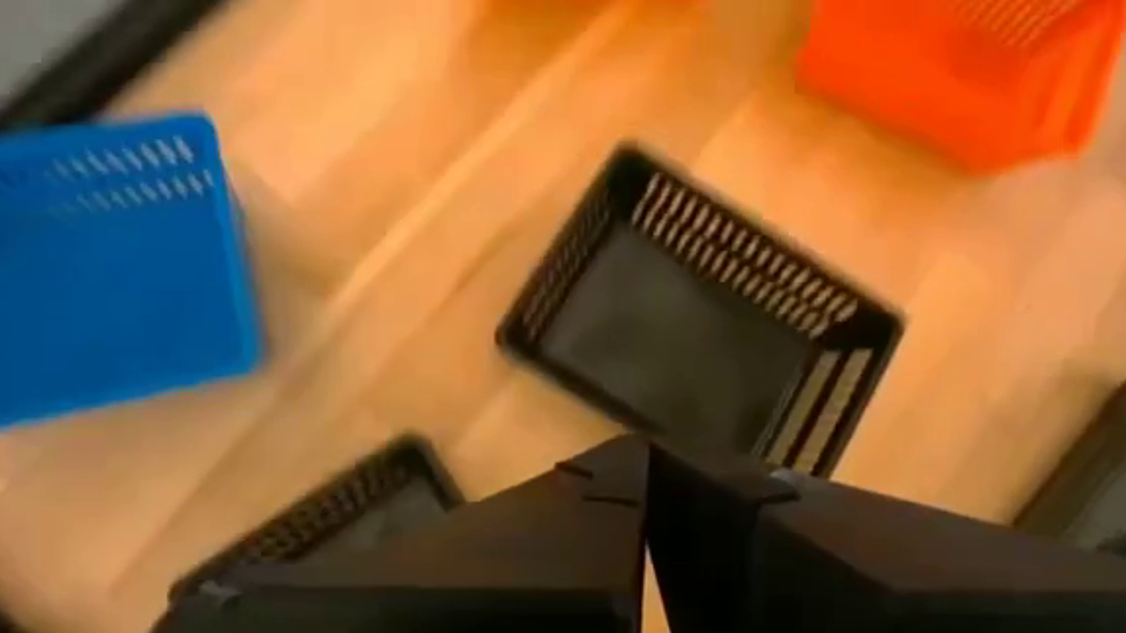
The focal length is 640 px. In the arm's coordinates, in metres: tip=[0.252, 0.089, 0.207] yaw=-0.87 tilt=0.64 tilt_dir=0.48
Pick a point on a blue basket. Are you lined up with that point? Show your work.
Blue basket: at (101, 310)
Going straight down, the gripper lands at: (532, 511)
Offset right in the image: about -0.209 m
Offset up in the image: about 0.091 m
Image right, in the arm's axes = (cos(yaw), sin(yaw)) = (cos(-0.87), sin(-0.87)) = (0.645, -0.764)
Image up, in the arm's axes = (-sin(yaw), cos(yaw)) = (0.764, 0.645)
Move = offset right * image right + offset up * image up = -0.209 * (0.645, -0.764) + 0.091 * (0.764, 0.645) = (-0.065, 0.218) m
Target = tip + move = (0.252, 0.089) + (-0.065, 0.218) = (0.187, 0.307) m
Distance to move = sqrt((-0.065)^2 + 0.218^2) = 0.227 m
Lined up (within 0.02 m)? 0.227 >= 0.02, so no
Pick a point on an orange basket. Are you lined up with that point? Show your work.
Orange basket: at (942, 49)
Going straight down, the gripper lands at: (532, 511)
Offset right in the image: about 0.251 m
Offset up in the image: about 0.284 m
Image right, in the arm's axes = (cos(yaw), sin(yaw)) = (cos(-0.87), sin(-0.87)) = (0.645, -0.764)
Image up, in the arm's axes = (-sin(yaw), cos(yaw)) = (0.764, 0.645)
Move = offset right * image right + offset up * image up = 0.251 * (0.645, -0.764) + 0.284 * (0.764, 0.645) = (0.379, -0.009) m
Target = tip + move = (0.252, 0.089) + (0.379, -0.009) = (0.631, 0.080) m
Distance to move = sqrt(0.379^2 + (-0.009)^2) = 0.379 m
Lined up (within 0.02 m)? 0.379 >= 0.02, so no
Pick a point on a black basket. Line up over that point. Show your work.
Black basket: at (681, 316)
Going straight down, the gripper lands at: (532, 511)
Offset right in the image: about 0.077 m
Offset up in the image: about 0.102 m
Image right, in the arm's axes = (cos(yaw), sin(yaw)) = (cos(-0.87), sin(-0.87)) = (0.645, -0.764)
Image up, in the arm's axes = (-sin(yaw), cos(yaw)) = (0.764, 0.645)
Move = offset right * image right + offset up * image up = 0.077 * (0.645, -0.764) + 0.102 * (0.764, 0.645) = (0.128, 0.007) m
Target = tip + move = (0.252, 0.089) + (0.128, 0.007) = (0.380, 0.096) m
Distance to move = sqrt(0.128^2 + 0.007^2) = 0.128 m
Lined up to begin with (within 0.02 m)? 0.128 >= 0.02, so no
